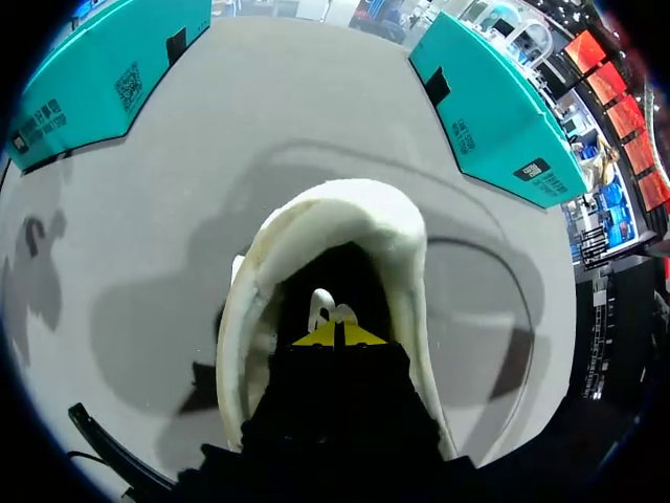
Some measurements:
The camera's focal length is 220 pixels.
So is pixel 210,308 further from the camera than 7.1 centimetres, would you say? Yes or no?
Yes.
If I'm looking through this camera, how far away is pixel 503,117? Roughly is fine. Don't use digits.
Seventeen centimetres.
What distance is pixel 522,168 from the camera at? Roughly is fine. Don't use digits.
Twenty-two centimetres.
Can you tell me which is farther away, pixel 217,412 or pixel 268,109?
Pixel 268,109.
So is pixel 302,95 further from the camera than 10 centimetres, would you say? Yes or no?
Yes.
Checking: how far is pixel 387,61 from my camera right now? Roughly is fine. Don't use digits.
Twenty-nine centimetres.
